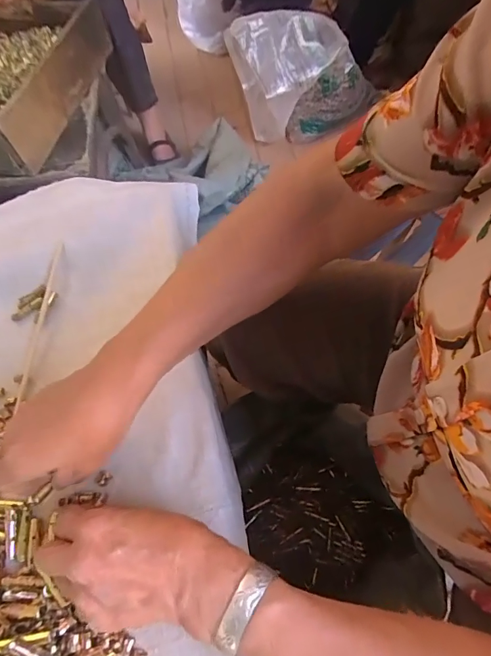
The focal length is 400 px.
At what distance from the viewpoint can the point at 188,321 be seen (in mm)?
292

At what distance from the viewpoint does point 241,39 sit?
3.813 feet

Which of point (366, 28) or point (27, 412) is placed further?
point (366, 28)

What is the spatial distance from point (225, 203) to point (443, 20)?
1321 millimetres

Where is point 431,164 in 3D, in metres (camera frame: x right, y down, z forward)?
(0.114, -0.099, 0.236)

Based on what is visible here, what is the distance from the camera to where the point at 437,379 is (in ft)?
0.781

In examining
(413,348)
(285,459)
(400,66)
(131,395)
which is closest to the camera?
(131,395)

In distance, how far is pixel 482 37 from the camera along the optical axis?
0.195 metres

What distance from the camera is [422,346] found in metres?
0.260

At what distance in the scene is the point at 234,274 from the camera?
292 millimetres

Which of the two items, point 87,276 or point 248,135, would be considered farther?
point 248,135

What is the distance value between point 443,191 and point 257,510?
1.728ft

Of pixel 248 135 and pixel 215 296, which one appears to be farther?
pixel 248 135

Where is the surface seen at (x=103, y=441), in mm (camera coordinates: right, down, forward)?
(-101, 82, 292)

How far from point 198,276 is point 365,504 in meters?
0.482

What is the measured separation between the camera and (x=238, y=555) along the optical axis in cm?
25.2

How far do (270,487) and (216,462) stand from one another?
1.042 feet

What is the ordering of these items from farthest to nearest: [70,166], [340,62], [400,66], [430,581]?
[400,66]
[340,62]
[70,166]
[430,581]

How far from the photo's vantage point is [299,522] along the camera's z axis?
0.583m

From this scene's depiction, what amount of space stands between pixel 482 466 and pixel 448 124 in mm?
192

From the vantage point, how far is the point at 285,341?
415 mm

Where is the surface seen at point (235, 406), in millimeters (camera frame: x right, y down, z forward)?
(-12, 119, 588)

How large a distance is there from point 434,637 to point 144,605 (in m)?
0.175
